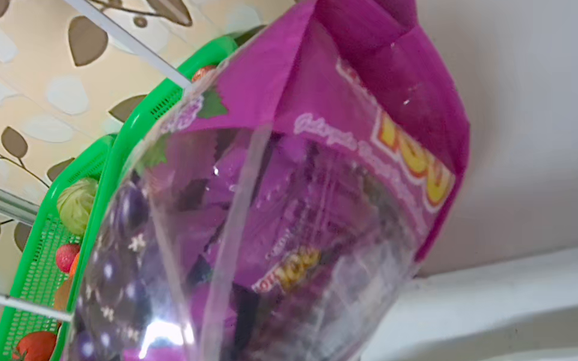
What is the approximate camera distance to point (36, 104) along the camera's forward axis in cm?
59.5

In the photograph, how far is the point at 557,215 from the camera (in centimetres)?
13.3

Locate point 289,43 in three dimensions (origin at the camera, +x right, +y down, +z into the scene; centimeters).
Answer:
(0.0, -3.2, 10.3)

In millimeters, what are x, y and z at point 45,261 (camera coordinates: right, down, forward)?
(-447, 140, 687)

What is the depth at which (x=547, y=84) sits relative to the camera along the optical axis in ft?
0.499

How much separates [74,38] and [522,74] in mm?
528

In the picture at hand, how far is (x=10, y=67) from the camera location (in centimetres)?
53.9

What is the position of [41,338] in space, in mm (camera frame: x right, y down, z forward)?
(-384, 230, 576)

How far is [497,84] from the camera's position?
164 mm

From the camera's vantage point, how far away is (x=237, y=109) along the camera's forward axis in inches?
3.86

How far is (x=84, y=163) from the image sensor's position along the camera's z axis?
2.235 feet

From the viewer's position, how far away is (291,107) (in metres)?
0.093

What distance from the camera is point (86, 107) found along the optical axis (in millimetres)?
603
